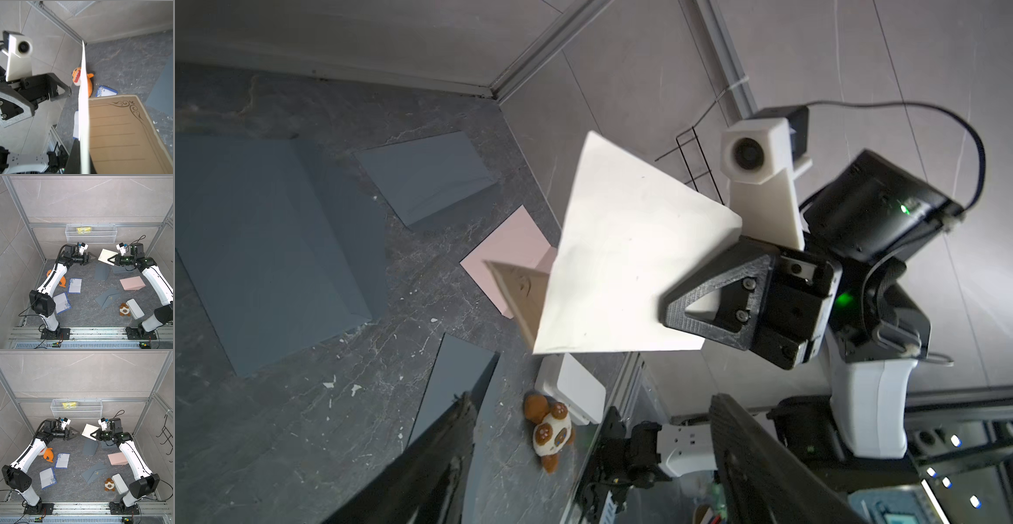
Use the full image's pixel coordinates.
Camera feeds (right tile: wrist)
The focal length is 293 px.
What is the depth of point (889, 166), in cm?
19.4
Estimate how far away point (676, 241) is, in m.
0.15
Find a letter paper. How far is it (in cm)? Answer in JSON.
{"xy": [628, 263], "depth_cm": 13.8}
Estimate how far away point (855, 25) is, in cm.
48.7
